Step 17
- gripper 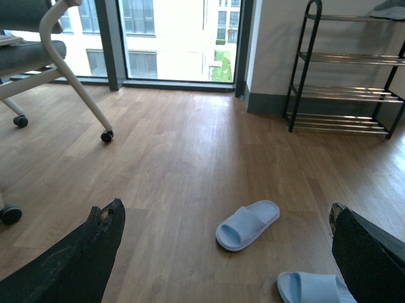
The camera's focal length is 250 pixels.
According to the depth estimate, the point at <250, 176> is 938 millimeters from the camera.
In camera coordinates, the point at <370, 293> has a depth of 77 millimeters.
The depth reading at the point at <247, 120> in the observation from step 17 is 1387 millimeters.
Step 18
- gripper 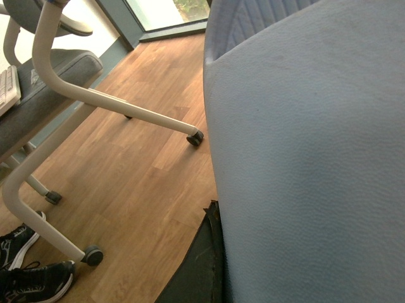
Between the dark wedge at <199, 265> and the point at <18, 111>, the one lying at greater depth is the point at <18, 111>.
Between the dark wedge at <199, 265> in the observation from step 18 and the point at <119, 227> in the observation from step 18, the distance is 842 millimeters.
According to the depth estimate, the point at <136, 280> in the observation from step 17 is 594 millimeters from the camera.
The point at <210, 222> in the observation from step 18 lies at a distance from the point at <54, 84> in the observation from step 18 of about 543 millimeters.
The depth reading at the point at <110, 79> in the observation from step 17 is 1734 millimeters.
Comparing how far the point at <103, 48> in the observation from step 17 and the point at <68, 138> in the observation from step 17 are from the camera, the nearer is the point at <68, 138> in the observation from step 17.
